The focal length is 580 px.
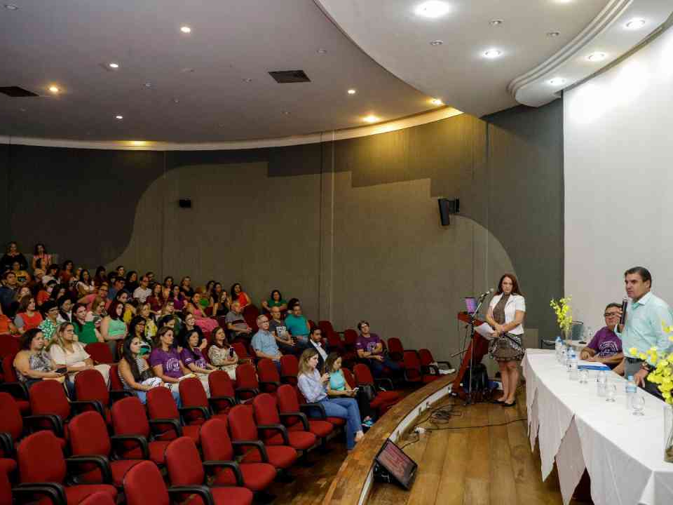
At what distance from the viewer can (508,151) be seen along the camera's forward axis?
7.63 m

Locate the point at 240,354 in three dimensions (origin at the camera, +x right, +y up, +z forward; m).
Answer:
(-1.17, -1.25, 7.12)

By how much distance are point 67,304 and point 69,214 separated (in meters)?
4.98

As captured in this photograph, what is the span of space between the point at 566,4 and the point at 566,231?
2.84 meters

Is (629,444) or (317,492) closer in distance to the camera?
(629,444)

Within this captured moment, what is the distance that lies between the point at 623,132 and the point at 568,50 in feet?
3.06

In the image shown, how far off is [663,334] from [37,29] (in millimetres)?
6215

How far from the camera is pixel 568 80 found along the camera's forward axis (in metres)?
6.17

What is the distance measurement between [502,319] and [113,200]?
842 cm

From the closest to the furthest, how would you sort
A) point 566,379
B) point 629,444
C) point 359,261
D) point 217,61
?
point 629,444 < point 566,379 < point 217,61 < point 359,261

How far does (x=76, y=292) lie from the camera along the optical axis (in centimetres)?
932

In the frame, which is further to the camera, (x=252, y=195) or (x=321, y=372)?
(x=252, y=195)

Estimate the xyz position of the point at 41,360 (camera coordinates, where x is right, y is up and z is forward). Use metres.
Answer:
(-2.61, -0.95, 5.15)

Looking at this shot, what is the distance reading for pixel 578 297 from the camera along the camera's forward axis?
20.9 feet

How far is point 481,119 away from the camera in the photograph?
26.4ft

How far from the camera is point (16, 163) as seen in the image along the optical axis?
1100cm

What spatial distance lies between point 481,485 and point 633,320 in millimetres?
1493

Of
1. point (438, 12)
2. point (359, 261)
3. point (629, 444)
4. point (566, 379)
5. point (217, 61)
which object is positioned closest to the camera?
point (629, 444)

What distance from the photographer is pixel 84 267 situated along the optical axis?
11.3 m

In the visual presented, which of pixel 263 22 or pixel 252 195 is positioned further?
pixel 252 195

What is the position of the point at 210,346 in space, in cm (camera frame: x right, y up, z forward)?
(-141, -106, 652)

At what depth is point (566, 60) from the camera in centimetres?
562

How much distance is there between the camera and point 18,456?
10.2 feet
